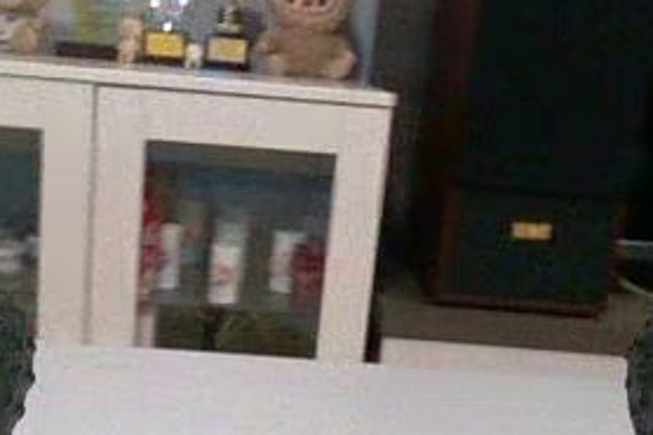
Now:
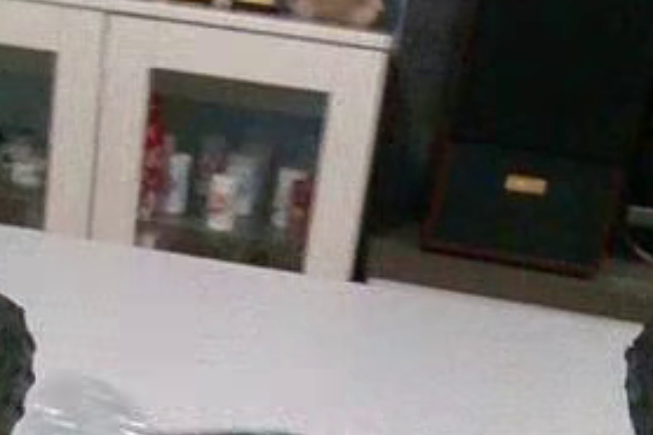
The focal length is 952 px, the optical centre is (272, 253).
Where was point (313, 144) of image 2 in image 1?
[320, 208]
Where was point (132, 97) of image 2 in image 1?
[127, 172]
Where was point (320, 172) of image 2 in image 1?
[331, 238]
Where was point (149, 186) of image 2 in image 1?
[146, 265]
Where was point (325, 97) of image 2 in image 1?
[331, 159]
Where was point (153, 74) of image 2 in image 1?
[148, 146]
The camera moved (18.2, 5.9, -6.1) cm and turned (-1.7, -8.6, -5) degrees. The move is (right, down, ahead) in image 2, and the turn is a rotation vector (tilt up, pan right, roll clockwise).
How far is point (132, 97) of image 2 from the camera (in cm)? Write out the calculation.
In image 1: (127, 172)
Lens distortion: small
Without the rotation = (127, 172) rotated by (1.7, 8.6, 5) degrees = (279, 138)
Disparity in x = 279 - 132 = 147 px
Pixels from centre = 279 - 272 = 7 px
Depth = (focal length · move right - pixels from centre · move ahead) / disparity = (952 · 18.2 - 7 · (-6.1)) / 147 = (17326.4 - (-42.7)) / 147 = 17369.1 / 147 = 118.2 cm
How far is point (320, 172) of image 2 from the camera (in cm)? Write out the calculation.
In image 1: (331, 238)
Lens distortion: small
Without the rotation = (331, 238) rotated by (1.7, 8.6, 5) degrees = (479, 221)
Disparity in x = 479 - 320 = 159 px
Pixels from centre = 479 - 272 = 207 px
Depth = (focal length · move right - pixels from centre · move ahead) / disparity = (952 · 18.2 - 207 · (-6.1)) / 159 = (17326.4 - (-1262.7)) / 159 = 18589.1 / 159 = 116.9 cm
